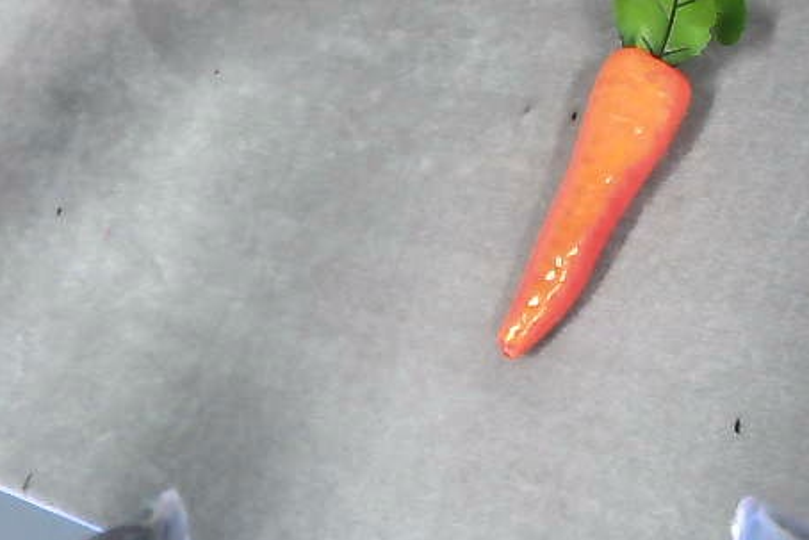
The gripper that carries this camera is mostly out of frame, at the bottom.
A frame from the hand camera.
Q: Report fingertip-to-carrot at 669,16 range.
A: That's about 270 mm.
